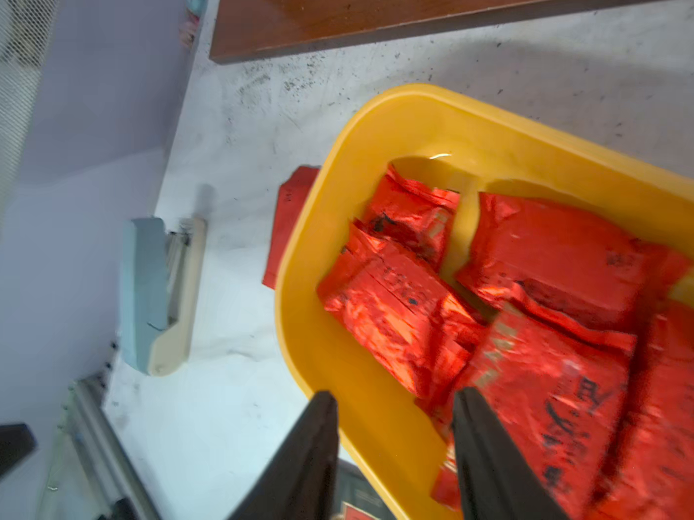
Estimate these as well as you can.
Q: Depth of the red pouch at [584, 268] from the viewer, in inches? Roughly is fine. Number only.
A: 6
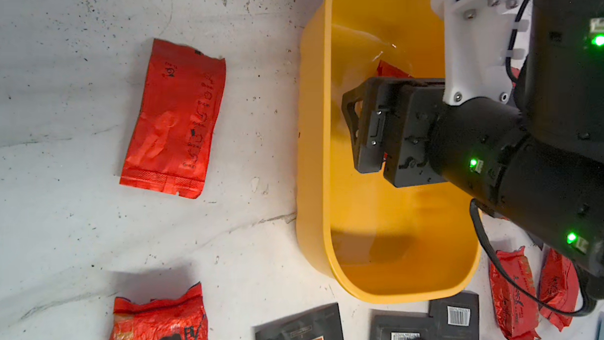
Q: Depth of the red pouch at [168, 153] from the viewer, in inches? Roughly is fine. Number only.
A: 9
